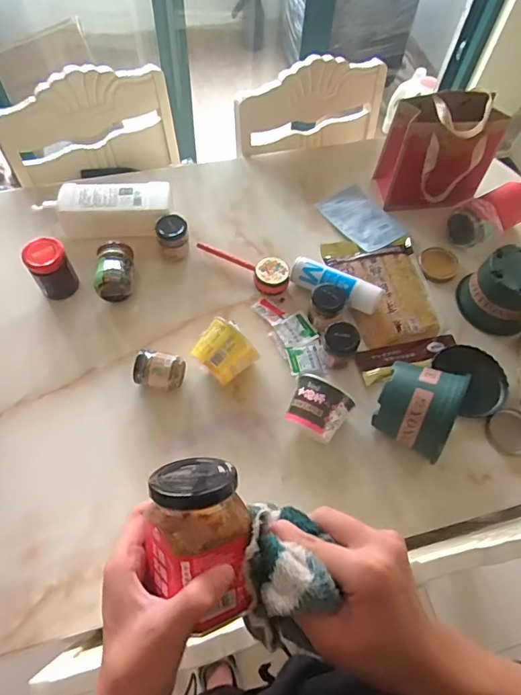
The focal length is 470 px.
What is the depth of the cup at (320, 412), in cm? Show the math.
Edges: (297, 379), (350, 411)
True size: about 9.6 cm
Size in the image = sqrt((350 - 297)^2 + (411 - 379)^2) = 62 px
Distance = focal length * true size / size in the image = 470 * 9.6 / 62 = 72.8 cm
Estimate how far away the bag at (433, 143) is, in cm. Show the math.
Edges: (380, 152), (497, 152)
True size: about 23.3 cm
Size in the image = 497 - 380 = 117 px
Distance = focal length * true size / size in the image = 470 * 23.3 / 117 = 93.6 cm
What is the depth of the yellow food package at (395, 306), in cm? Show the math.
Edges: (367, 253), (399, 344)
True size: about 18.1 cm
Size in the image = sqrt((399 - 367)^2 + (344 - 253)^2) = 96 px
Distance = focal length * true size / size in the image = 470 * 18.1 / 96 = 88.6 cm
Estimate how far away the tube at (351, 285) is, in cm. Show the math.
Edges: (292, 267), (379, 303)
True size: about 17.2 cm
Size in the image = sqrt((379 - 292)^2 + (303 - 267)^2) = 94 px
Distance = focal length * true size / size in the image = 470 * 17.2 / 94 = 86.0 cm
